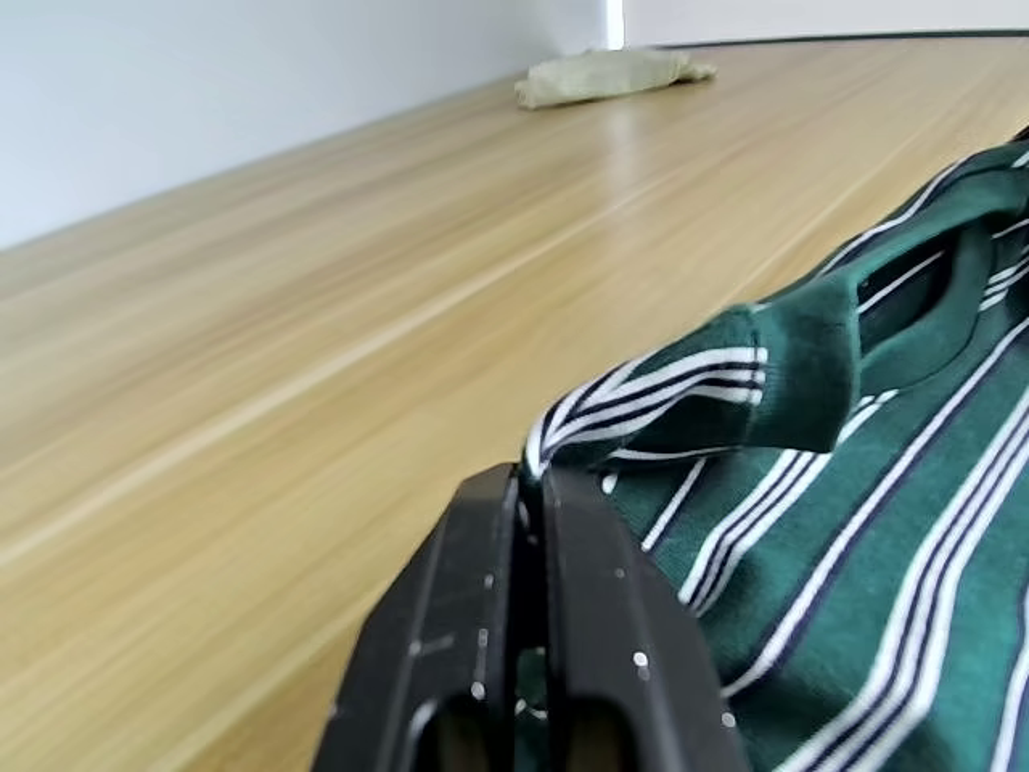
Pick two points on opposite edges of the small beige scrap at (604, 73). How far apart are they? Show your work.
Real size ≈ 19.5 cm
Edge pixels: (517, 87), (690, 60)
Size in the image = sqrt((690 - 517)^2 + (87 - 60)^2) = 175 px
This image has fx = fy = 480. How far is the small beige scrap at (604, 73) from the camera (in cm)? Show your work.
Distance = focal length * real size / size in the image = 480 * 19.5 / 175 = 53.5 cm
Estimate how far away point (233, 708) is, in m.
0.131
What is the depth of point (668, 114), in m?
0.473
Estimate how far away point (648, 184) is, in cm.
35.4
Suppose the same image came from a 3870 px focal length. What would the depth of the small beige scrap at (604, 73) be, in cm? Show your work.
Distance = focal length * real size / size in the image = 3870 * 19.5 / 175 = 431.2 cm
